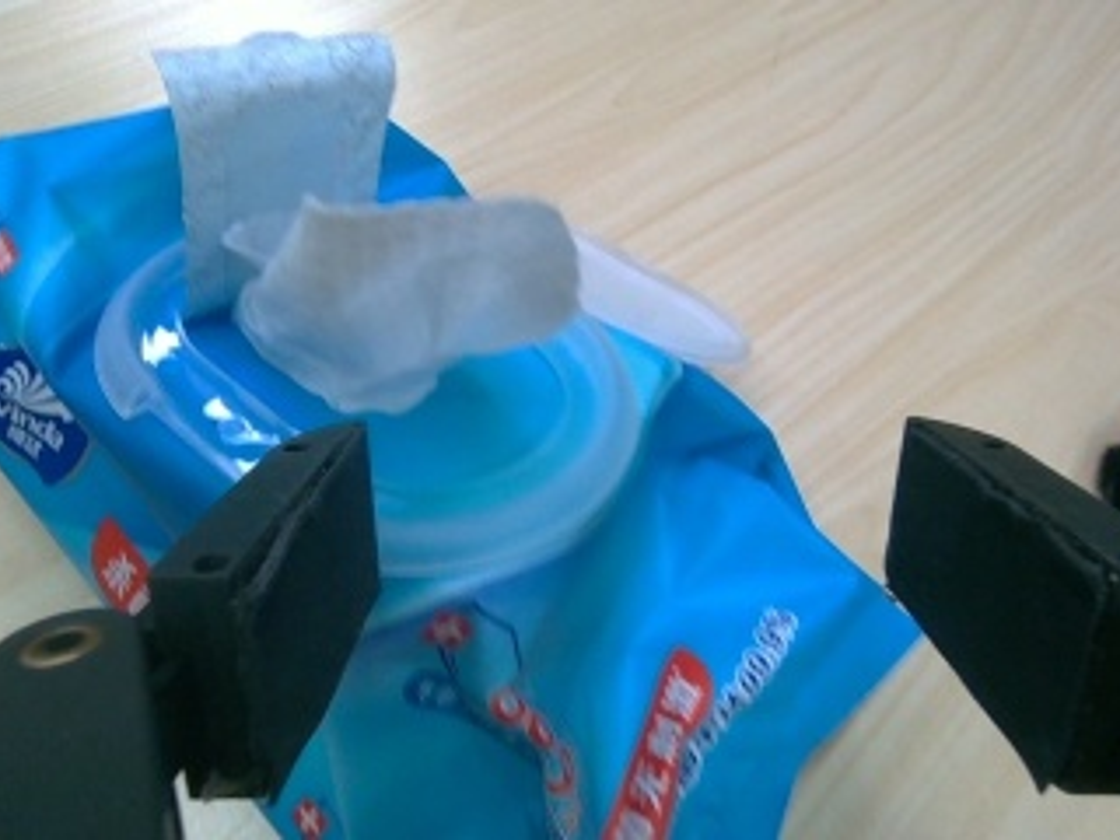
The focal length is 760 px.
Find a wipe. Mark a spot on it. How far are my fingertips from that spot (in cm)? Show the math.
Where the fingertips would meet: at (624, 470), depth ~ 11.4 cm
Wipe: at (278, 96), depth ~ 12.2 cm
Ahead = object depth - fingertip depth = 12.2 - 11.4 = 0.8 cm
Right of the fingertips ~ -5.5 cm
Down from the fingertips ~ -6.0 cm
Total distance = sqrt(ahead**2 + right**2 + down**2) = sqrt(0.8**2 + (-5.5)**2 + (-6.0)**2) = 8.2 cm
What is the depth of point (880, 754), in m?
0.180
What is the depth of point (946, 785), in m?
0.178
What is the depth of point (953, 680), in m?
0.191
